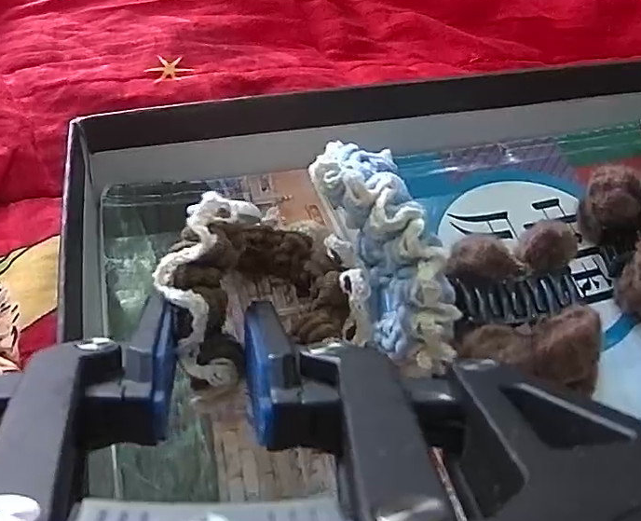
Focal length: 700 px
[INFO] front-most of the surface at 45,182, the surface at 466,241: The surface at 466,241.
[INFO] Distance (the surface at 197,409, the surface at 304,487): 4cm.
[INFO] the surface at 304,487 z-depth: 17cm.
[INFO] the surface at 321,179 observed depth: 17cm.
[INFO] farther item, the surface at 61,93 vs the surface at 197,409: The surface at 61,93.
